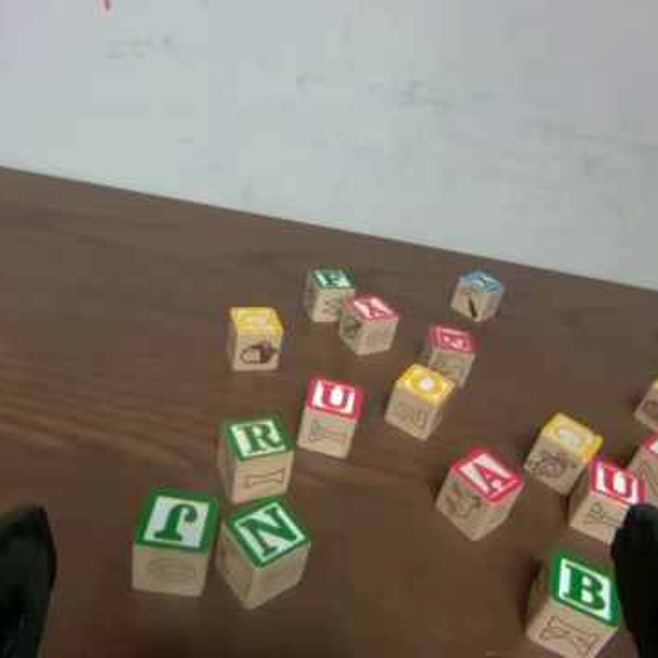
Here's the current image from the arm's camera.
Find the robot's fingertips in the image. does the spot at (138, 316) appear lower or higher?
Higher.
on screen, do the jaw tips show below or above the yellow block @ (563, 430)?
Below.
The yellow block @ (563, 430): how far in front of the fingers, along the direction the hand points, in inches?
8.6 inches.
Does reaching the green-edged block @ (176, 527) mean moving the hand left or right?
Left.
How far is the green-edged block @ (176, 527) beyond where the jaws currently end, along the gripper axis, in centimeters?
11.4 centimeters.
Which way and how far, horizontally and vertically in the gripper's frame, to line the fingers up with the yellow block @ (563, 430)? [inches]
Right: 5.5 inches / down: 5.4 inches.
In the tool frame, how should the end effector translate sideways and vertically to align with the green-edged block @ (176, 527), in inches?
Left: 2.5 inches / down: 4.3 inches.
